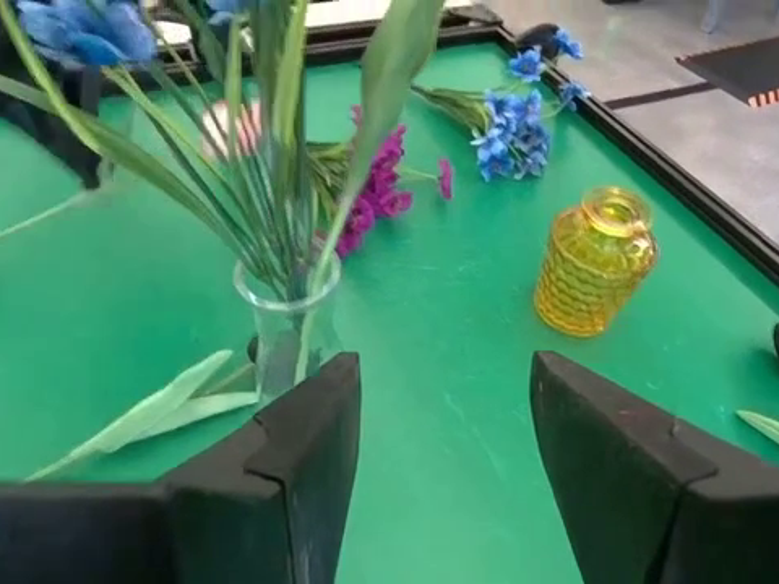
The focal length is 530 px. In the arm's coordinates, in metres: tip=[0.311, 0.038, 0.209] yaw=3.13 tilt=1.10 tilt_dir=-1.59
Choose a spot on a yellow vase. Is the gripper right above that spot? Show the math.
Yellow vase: pixel (594, 265)
Going straight down, the gripper lands: below the picture
Offset right in the picture ≈ 0.121 m
Offset up in the picture ≈ 0.181 m
Picture right, in the arm's axes = (cos(yaw), sin(yaw)) = (cos(3.13), sin(3.13)) = (-1.000, 0.012)
Picture up, in the arm's axes = (-sin(yaw), cos(yaw)) = (-0.012, -1.000)
Move = offset right × picture right + offset up × picture up = 0.121 × (-1.000, 0.012) + 0.181 × (-0.012, -1.000) = (-0.123, -0.180) m
New position = tip + move = (0.311, 0.038) + (-0.123, -0.180) = (0.188, -0.142) m
Distance to move = √((-0.123)² + (-0.180)²) = 0.218 m
Lined up (within 0.02 m)? 0.218 ≥ 0.02, so no
